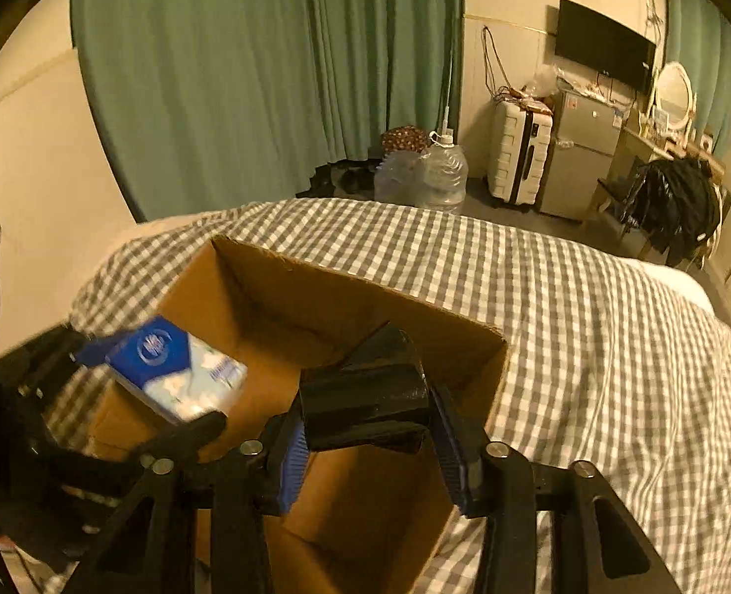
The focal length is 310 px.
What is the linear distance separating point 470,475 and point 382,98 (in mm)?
2112

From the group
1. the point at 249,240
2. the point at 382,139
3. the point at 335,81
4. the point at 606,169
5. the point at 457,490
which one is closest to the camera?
the point at 457,490

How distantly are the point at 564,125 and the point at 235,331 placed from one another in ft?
5.525

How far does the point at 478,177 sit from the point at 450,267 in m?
1.798

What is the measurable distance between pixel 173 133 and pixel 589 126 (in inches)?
72.14

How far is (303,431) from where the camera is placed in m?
0.094

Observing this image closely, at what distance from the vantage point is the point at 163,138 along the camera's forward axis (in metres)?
0.679

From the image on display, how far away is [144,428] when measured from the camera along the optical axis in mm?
165

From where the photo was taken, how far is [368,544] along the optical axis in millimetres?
157

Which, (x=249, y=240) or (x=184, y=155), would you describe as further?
(x=184, y=155)

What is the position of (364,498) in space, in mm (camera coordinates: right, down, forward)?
(-2, 144, 182)

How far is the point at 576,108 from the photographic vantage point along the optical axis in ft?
3.352

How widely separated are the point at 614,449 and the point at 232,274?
1.163 feet

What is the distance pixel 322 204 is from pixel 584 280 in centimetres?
37.0

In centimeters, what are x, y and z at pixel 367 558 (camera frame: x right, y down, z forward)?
(0.0, 17.9, 15.0)

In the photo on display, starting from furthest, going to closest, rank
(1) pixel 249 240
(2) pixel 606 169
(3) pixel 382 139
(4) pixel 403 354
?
1. (3) pixel 382 139
2. (2) pixel 606 169
3. (1) pixel 249 240
4. (4) pixel 403 354

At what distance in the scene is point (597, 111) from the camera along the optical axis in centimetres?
97.9

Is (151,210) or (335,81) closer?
(151,210)

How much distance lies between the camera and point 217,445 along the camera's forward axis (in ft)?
0.671

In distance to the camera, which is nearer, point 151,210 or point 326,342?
point 326,342

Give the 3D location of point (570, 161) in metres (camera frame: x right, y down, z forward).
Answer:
(1.088, -0.744, 1.225)

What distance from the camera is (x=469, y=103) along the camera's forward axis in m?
1.519

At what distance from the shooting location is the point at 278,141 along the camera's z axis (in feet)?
4.375
